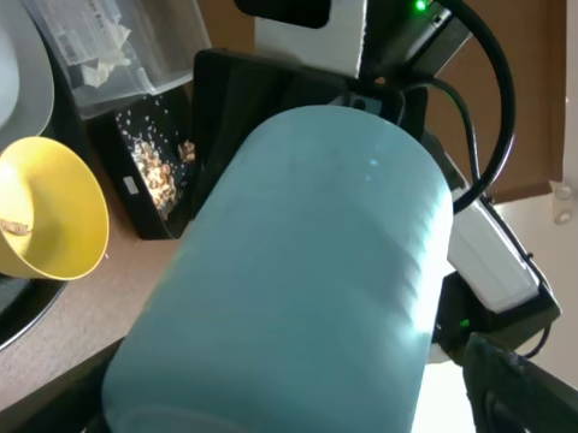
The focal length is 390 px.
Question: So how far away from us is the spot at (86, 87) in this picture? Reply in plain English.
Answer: The camera sees the spot at (86, 87) at a depth of 429 millimetres.

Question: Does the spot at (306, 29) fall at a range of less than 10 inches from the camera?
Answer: yep

